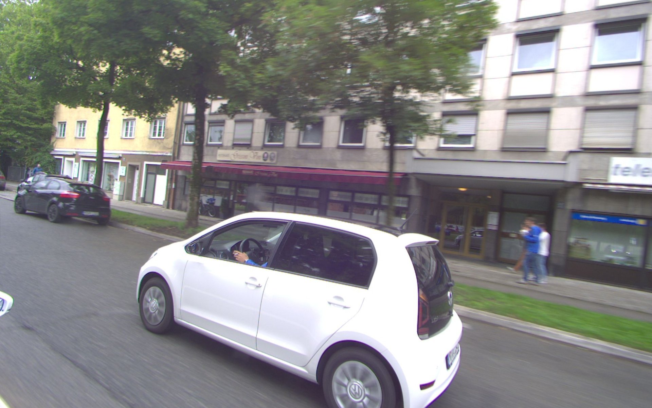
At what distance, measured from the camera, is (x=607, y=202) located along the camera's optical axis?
10820 mm

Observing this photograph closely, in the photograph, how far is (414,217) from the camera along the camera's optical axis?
13.9 meters

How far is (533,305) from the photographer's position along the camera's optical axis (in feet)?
22.5

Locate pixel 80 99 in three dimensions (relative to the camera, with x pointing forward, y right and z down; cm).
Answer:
(1434, -1058, -466)

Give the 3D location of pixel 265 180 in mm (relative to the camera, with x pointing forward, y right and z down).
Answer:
(17999, -3351, -1695)

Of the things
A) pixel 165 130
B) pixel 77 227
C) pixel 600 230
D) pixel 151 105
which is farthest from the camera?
pixel 165 130

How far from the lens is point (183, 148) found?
21.6 m

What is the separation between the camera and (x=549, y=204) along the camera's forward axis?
13.7m

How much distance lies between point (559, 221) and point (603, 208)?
1232 millimetres

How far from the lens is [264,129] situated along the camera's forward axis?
718 inches

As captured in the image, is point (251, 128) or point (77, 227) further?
point (251, 128)

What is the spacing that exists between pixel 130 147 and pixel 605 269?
27872mm

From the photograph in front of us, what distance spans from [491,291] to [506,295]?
343mm

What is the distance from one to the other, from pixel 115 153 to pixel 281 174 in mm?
16842

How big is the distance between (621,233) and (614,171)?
216 centimetres

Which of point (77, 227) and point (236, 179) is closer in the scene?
point (77, 227)

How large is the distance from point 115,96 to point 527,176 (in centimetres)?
1641

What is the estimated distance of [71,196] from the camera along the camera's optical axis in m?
11.2

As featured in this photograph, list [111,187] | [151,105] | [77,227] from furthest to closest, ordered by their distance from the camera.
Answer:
[111,187] > [151,105] > [77,227]

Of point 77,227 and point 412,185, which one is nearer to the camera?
point 77,227

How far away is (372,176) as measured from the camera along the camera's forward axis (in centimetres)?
1385

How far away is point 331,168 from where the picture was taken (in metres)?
15.6

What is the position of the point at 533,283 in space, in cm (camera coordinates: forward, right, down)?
(929, 572, 186)
